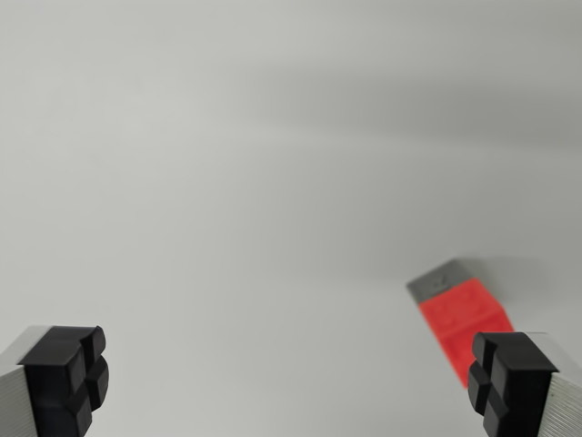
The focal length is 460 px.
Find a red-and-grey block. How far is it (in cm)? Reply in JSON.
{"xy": [459, 309], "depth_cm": 37.1}
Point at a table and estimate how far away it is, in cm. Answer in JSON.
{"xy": [227, 182], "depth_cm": 43.0}
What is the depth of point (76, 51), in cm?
39.9
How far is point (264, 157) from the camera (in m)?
0.424
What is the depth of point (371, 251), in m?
0.449
